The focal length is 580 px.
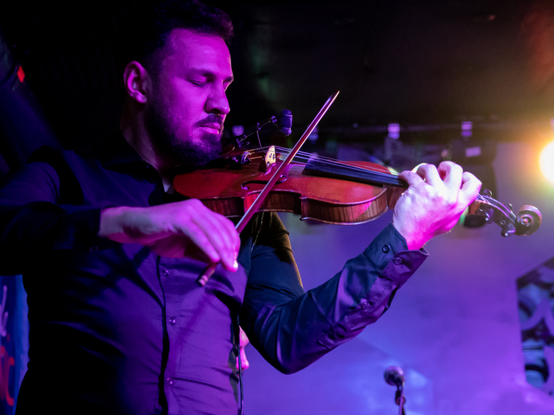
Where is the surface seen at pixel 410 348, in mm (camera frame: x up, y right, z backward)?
(-1258, 1185, -5074)

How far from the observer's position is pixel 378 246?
1419 mm

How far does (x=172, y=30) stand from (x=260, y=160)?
1.65ft

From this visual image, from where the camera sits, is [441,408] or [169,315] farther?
[441,408]

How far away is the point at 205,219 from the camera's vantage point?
0.98 m

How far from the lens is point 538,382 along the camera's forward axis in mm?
4991

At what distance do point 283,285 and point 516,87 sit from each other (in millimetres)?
3915

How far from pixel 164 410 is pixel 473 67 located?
396 centimetres

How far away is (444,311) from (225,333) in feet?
13.4

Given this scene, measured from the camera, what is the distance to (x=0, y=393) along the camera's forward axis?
11.8ft

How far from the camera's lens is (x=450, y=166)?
154cm

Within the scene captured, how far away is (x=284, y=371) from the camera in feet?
4.92

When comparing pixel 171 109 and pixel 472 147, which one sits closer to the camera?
pixel 171 109

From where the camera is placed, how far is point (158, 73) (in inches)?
73.7

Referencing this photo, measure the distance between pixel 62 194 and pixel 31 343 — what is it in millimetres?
391

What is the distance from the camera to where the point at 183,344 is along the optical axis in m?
1.34

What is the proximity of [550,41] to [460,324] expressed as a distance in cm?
250

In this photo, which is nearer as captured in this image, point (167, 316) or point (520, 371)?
point (167, 316)

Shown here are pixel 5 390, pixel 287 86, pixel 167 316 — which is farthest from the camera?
pixel 287 86

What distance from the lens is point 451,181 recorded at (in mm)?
1511

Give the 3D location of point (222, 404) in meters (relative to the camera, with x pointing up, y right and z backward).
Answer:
(-0.47, -0.13, -1.38)

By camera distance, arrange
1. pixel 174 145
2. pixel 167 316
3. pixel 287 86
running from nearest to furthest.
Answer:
1. pixel 167 316
2. pixel 174 145
3. pixel 287 86

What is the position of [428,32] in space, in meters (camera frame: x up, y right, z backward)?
(1.22, 1.06, -3.98)
